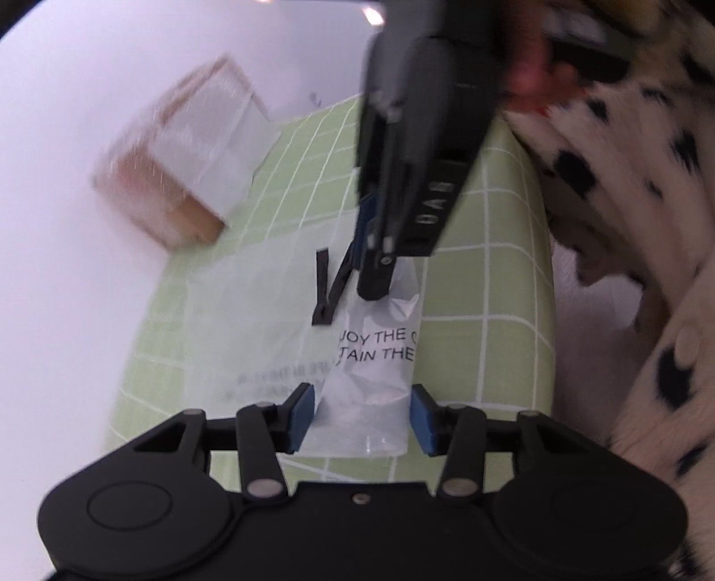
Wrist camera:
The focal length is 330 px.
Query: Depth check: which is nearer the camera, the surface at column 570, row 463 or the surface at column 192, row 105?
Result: surface at column 570, row 463
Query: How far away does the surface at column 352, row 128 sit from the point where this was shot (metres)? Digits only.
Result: 0.344
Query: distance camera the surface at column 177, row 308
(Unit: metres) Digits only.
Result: 0.321
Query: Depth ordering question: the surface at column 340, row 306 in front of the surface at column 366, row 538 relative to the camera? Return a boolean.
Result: False
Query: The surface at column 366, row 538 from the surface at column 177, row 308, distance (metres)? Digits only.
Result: 0.345
